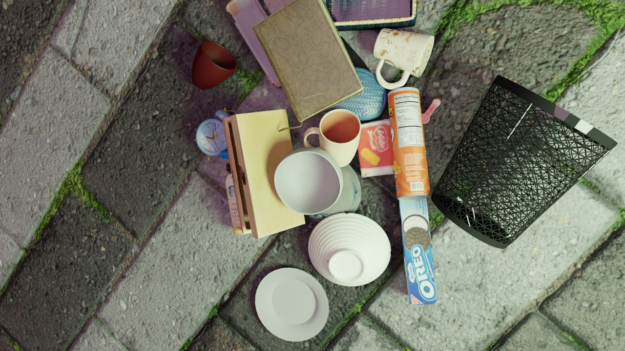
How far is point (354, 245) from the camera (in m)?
0.894
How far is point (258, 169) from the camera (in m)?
0.867
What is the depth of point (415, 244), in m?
0.889
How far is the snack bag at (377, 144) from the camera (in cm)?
92.5
